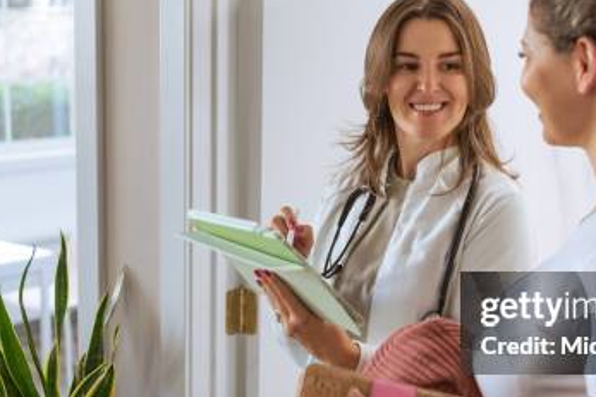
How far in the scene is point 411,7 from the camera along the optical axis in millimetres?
1547

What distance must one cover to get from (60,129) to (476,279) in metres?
4.73

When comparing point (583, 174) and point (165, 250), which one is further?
point (165, 250)

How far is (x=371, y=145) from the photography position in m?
1.65

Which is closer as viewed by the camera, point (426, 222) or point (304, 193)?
point (426, 222)

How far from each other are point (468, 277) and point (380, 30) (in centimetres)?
42

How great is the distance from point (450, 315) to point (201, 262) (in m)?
0.76

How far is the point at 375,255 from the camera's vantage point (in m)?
1.62

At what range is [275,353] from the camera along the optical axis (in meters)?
2.06

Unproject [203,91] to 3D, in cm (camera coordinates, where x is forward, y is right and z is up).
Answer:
(204, -18, 21)

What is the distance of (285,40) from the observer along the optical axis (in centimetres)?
192

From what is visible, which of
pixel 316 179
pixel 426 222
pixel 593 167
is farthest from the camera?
pixel 316 179

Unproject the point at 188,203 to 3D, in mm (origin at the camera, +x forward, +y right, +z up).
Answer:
(2085, -220, -10)

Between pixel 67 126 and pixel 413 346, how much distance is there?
15.4ft

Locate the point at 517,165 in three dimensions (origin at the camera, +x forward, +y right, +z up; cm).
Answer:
(142, 31, 5)

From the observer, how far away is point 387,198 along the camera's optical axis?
5.32 ft

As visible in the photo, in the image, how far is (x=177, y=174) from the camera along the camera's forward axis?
2.09 meters

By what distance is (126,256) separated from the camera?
2.27 m

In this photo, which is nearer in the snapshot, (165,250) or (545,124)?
(545,124)

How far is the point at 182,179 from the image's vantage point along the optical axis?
2.08 m

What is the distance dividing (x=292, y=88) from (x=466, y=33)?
498mm

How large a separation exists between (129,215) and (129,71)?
0.31m

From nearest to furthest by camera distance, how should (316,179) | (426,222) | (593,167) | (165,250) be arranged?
1. (593,167)
2. (426,222)
3. (316,179)
4. (165,250)
